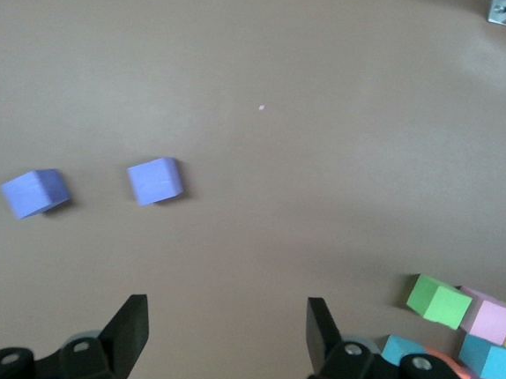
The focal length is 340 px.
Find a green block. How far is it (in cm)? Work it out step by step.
Position in the image: (441, 301)
Opposite edges: (428, 320), (445, 284)
Apparent size = √((445 - 428)² + (320 - 284)²) = 40 px
Real size ≈ 6.5 cm
Distance from the camera = focal length × real size / apparent size = 340 × 6.5 / 40 = 55.2 cm
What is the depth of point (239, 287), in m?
0.606
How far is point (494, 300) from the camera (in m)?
0.571
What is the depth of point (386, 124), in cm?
57.6
